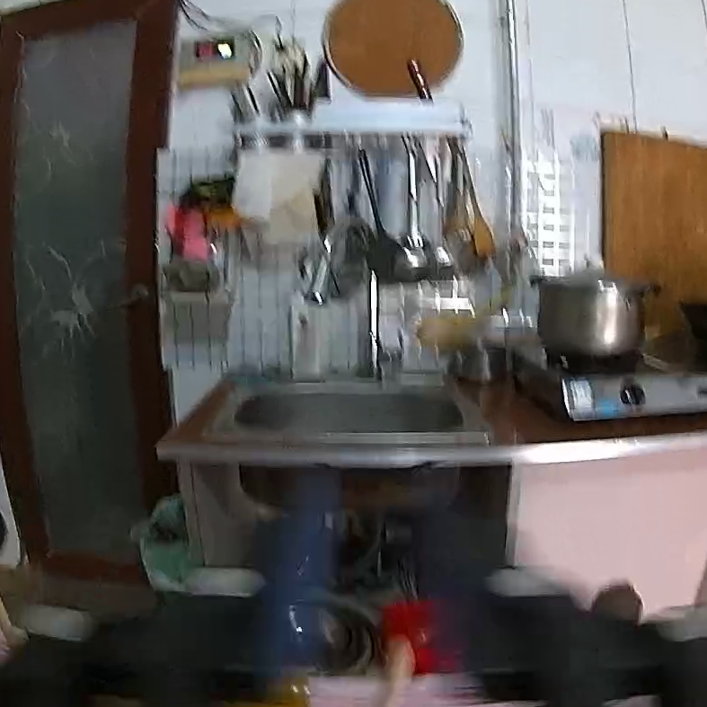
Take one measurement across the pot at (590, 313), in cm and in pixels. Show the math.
Real size ~ 18.0 cm
Edge pixels: (592, 356), (597, 269)
Size in the image = sqrt((597 - 592)**2 + (356 - 269)**2) = 87 px
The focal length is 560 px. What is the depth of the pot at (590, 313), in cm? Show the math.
Distance = focal length * real size / size in the image = 560 * 18.0 / 87 = 115.9 cm
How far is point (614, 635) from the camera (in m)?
0.083
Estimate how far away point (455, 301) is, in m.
1.428
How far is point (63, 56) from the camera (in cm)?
134.3
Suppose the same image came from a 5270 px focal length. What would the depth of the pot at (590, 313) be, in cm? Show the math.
Distance = focal length * real size / size in the image = 5270 * 18.0 / 87 = 1090.3 cm
